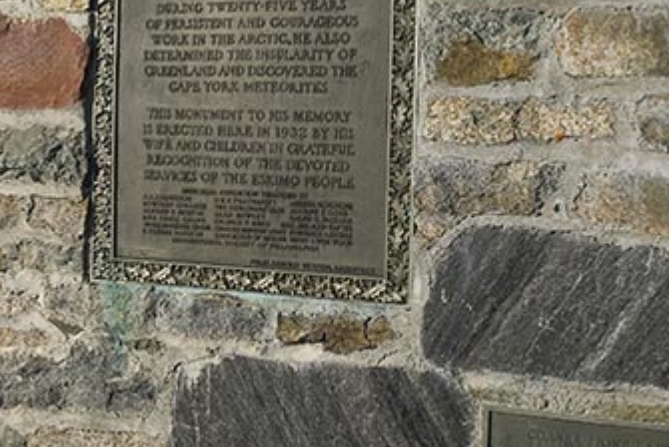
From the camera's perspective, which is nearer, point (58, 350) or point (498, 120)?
point (498, 120)

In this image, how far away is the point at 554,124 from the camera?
2742mm

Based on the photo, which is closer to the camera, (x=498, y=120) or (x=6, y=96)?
(x=498, y=120)

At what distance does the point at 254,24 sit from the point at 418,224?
2.25 feet

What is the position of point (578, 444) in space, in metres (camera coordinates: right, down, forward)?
(0.58, 0.52, 2.79)

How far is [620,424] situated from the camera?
2750mm

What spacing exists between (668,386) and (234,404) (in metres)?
1.11

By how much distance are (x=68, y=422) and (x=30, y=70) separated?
101 centimetres

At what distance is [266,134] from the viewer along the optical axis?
304 cm

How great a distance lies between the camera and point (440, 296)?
2880mm

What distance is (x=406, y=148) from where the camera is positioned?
114 inches

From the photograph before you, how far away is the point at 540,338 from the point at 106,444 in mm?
1266

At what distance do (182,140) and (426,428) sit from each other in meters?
1.00

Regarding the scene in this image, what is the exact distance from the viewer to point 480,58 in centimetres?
280

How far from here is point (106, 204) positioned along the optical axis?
3.25m

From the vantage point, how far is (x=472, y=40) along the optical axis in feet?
9.20

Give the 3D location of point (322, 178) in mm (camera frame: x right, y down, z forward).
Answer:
(-31, -116, 2987)

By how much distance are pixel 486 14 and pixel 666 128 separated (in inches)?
19.7

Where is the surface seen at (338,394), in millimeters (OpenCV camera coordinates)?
(9, 436, 2995)

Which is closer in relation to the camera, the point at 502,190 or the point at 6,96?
the point at 502,190

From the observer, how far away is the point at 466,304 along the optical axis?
2.86 metres
